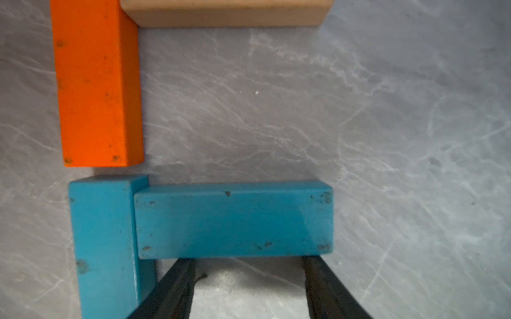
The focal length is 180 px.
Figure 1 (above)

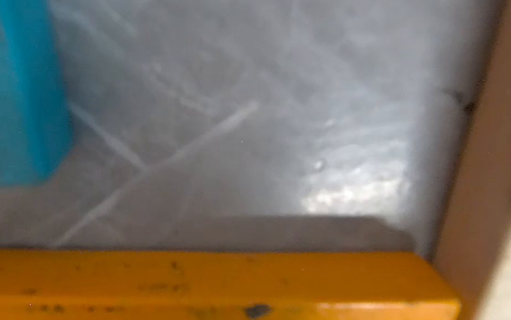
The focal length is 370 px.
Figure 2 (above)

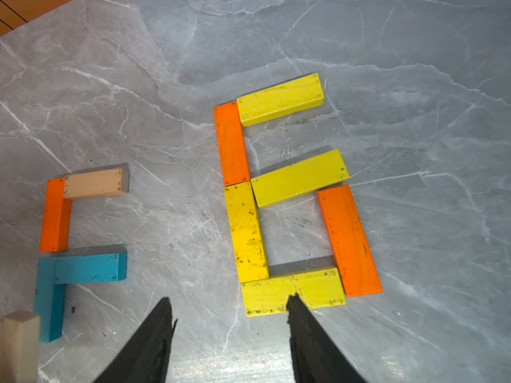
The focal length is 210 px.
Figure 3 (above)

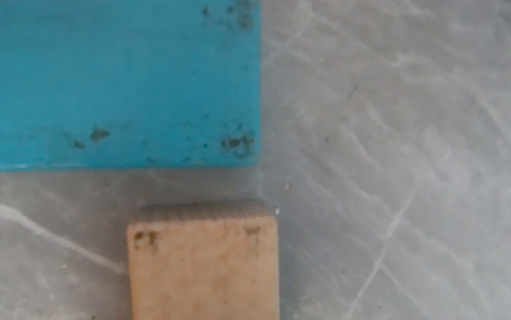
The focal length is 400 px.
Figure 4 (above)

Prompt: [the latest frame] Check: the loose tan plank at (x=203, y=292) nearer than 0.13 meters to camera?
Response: yes

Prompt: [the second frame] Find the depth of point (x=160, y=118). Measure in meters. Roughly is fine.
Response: around 0.06 meters

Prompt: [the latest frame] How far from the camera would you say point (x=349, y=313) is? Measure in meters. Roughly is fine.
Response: around 0.10 meters

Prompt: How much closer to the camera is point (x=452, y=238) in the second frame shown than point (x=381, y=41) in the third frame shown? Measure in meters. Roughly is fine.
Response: 0.18 meters

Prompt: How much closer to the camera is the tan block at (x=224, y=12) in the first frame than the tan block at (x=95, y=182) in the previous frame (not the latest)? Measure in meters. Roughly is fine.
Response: 0.17 meters

